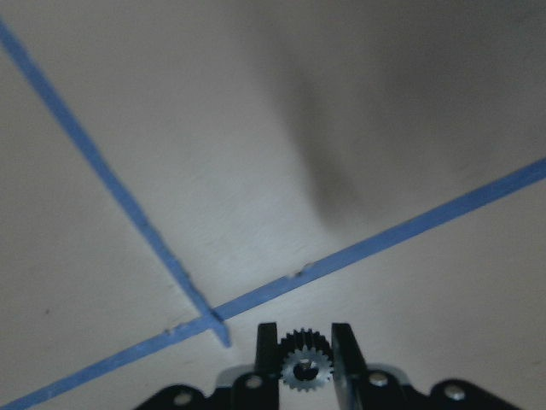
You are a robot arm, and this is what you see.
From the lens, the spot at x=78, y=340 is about 9.7 inches away.
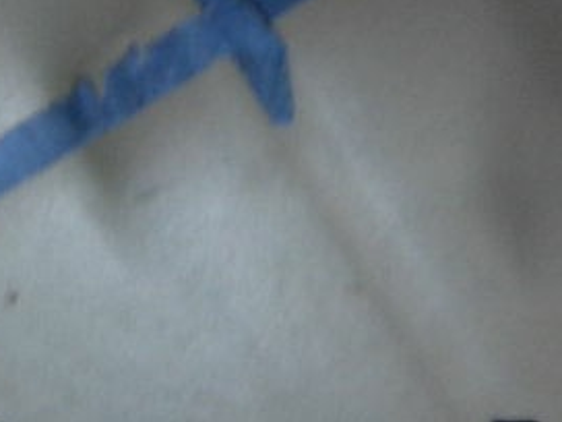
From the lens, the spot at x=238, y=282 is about 7.7 inches away.
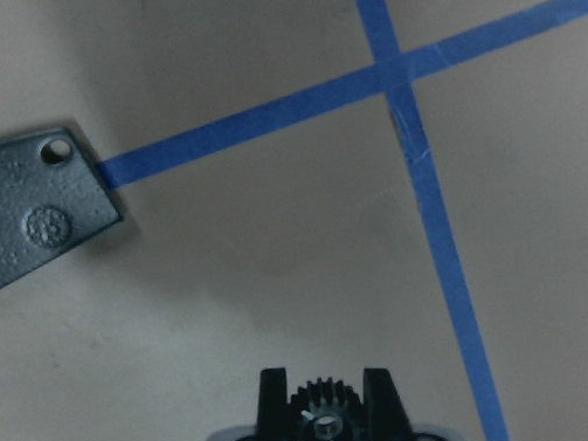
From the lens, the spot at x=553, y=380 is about 9.1 inches away.
